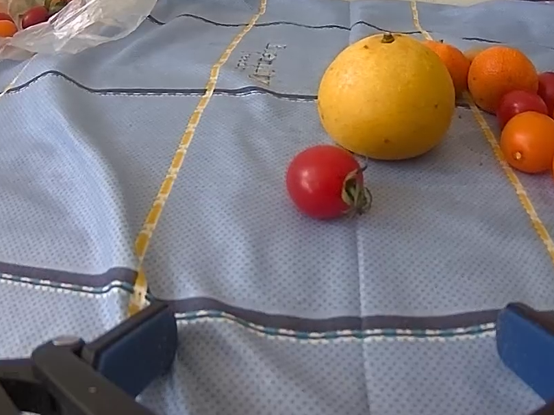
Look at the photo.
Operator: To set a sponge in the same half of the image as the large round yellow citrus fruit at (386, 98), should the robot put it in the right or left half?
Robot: Right.
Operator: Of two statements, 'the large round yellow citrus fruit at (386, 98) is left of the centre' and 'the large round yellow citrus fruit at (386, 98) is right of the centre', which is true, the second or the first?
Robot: The second.
